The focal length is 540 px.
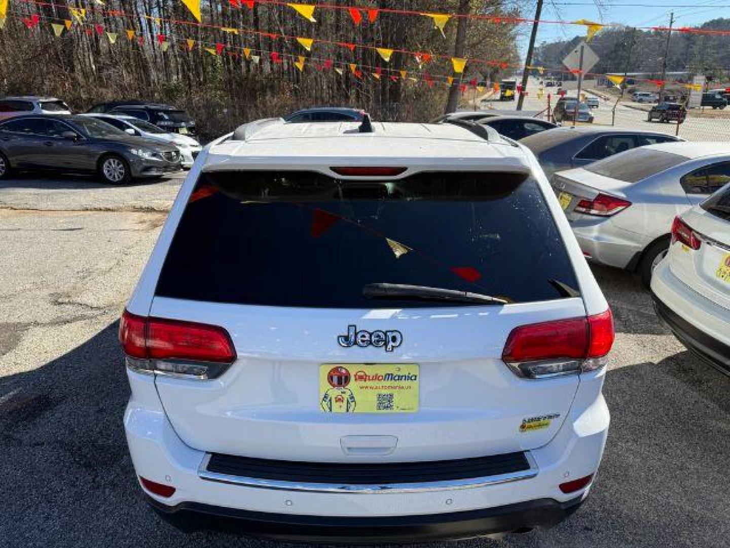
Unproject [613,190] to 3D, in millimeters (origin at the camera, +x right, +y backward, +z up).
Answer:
(2641, -5738, 886)

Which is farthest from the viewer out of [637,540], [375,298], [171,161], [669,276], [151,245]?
[171,161]

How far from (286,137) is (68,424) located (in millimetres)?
2325

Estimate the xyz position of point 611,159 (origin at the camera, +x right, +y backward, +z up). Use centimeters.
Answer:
(306, -673, 143)

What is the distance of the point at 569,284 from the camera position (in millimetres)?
1990

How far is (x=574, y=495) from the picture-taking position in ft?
6.71

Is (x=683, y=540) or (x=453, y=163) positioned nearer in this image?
(x=453, y=163)

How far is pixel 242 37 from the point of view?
26.0 meters

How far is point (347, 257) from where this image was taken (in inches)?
76.5

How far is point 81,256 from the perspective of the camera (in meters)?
6.79

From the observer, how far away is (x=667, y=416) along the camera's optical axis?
11.8ft

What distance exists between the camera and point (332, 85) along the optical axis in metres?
26.3

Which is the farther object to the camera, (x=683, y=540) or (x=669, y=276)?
(x=669, y=276)

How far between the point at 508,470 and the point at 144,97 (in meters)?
27.2

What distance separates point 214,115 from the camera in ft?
76.0

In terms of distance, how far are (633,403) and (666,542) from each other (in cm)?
136

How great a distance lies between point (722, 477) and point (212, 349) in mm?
2892

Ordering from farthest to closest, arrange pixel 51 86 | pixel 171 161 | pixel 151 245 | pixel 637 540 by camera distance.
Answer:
pixel 51 86 > pixel 171 161 > pixel 151 245 > pixel 637 540

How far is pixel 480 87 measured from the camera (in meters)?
28.3

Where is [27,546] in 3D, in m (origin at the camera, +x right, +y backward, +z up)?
(-1.52, -2.43, -1.22)

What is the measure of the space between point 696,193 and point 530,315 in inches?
192

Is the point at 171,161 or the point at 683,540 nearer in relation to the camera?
the point at 683,540

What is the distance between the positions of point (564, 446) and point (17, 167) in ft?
46.5
